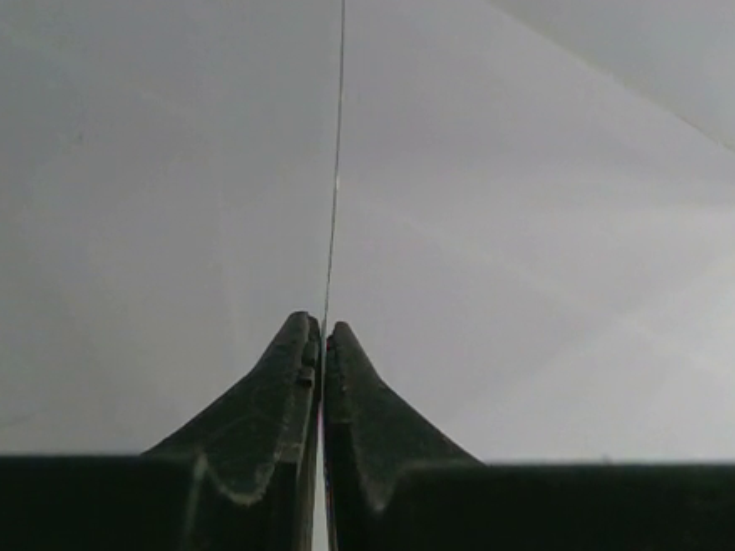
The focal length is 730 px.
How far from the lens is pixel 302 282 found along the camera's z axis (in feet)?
2.275

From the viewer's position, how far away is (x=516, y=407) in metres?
0.781

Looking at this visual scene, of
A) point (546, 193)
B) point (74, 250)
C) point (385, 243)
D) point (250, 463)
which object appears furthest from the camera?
point (546, 193)

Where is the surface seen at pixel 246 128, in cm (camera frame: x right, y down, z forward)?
(-11.3, -13.7, 66.5)

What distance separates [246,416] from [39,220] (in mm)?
580

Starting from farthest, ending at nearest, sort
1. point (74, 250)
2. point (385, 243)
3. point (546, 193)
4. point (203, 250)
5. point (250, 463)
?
point (546, 193) → point (385, 243) → point (203, 250) → point (74, 250) → point (250, 463)

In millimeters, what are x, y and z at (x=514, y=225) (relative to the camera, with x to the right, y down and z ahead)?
(153, -53, 768)

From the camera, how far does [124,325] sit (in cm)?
63.6

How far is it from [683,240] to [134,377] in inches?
24.09

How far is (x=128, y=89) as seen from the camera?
62.2 cm

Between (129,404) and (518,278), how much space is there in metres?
0.409

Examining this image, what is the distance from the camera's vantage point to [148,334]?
0.644 meters

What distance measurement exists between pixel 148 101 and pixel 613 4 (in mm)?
441

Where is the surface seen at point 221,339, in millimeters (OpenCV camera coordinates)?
(-136, 59, 670)

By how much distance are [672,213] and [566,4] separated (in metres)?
0.275

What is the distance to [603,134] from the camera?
0.792m

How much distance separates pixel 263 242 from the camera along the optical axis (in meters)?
0.677

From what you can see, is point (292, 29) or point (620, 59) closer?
point (292, 29)

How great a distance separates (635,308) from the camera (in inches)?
32.14

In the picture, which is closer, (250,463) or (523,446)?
(250,463)

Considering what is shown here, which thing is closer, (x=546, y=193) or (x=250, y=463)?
(x=250, y=463)

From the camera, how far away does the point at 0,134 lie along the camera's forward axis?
58.7 cm

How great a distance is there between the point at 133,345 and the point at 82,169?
16.1cm
